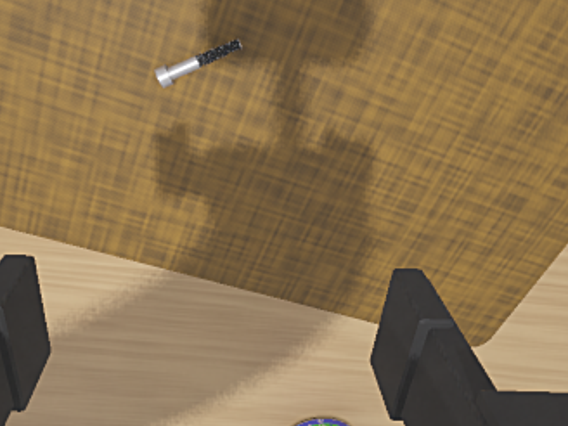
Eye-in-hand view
<question>depth check: the spot at pixel (x=227, y=37) vs the spot at pixel (x=553, y=122), which is farther</question>
<answer>The spot at pixel (x=553, y=122)</answer>
<question>Please report the distance between the lens and the bolt seen at (x=193, y=63).</question>
<answer>About 25.9 cm</answer>
<question>Between the spot at pixel (x=227, y=37) and the spot at pixel (x=324, y=58), how far is it?</question>
<answer>About 6.1 cm</answer>
<question>Let me know the depth of the spot at pixel (x=186, y=146).</question>
<answer>About 29.4 cm</answer>
<question>What is the depth value of the spot at pixel (x=279, y=227)?</question>
<answer>About 33.7 cm</answer>
<question>Estimate the real-world distance between the spot at pixel (x=232, y=239) and the bolt seen at (x=193, y=63).</question>
<answer>About 13.3 cm</answer>
<question>Measure the straight-line distance from the spot at pixel (x=279, y=227) to the spot at pixel (x=553, y=122).</question>
<answer>About 19.8 cm</answer>
<question>Please tell me whether the spot at pixel (x=324, y=58) or the spot at pixel (x=232, y=239) is farther from the camera.</question>
<answer>The spot at pixel (x=232, y=239)</answer>
